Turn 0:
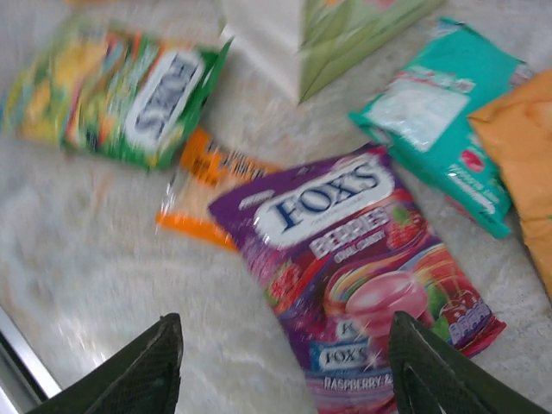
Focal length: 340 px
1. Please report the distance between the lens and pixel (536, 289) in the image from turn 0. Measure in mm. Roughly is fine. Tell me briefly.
Estimated at 227 millimetres.
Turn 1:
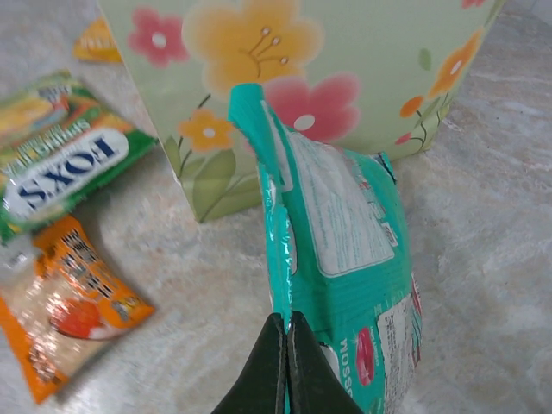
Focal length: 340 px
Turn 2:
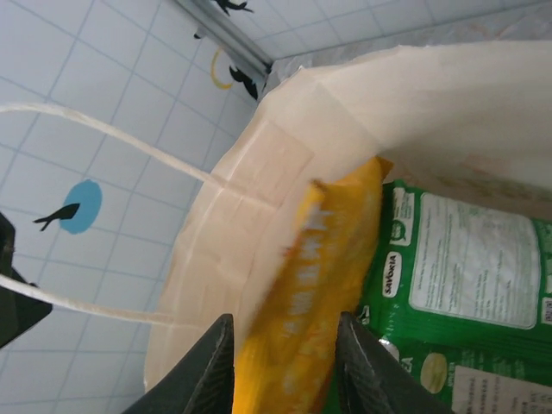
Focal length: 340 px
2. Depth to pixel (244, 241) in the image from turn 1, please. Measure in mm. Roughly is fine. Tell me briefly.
Approximately 253 millimetres.
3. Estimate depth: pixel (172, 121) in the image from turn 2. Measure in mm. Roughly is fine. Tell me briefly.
Maybe 585 millimetres.
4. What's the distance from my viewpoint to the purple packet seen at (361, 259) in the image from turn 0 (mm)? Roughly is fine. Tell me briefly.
The depth is 198 millimetres.
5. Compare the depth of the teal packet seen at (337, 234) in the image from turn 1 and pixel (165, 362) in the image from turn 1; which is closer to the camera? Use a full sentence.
It looks like the teal packet seen at (337, 234) in the image from turn 1 is nearer.
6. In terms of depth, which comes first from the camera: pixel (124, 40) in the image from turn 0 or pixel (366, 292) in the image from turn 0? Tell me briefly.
Pretty sure it's pixel (366, 292) in the image from turn 0.
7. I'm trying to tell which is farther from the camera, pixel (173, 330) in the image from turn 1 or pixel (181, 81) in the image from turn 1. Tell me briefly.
Pixel (173, 330) in the image from turn 1 is farther.
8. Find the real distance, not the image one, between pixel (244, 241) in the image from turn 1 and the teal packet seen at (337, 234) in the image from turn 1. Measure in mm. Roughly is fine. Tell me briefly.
Estimated: 152 millimetres.
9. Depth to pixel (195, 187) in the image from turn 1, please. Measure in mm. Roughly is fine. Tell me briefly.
Looks like 220 millimetres.
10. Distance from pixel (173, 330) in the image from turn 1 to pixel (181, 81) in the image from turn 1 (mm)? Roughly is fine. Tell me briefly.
Roughly 158 millimetres.
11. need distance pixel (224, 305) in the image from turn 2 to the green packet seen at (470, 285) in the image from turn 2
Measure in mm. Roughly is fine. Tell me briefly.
That's roughly 122 millimetres.
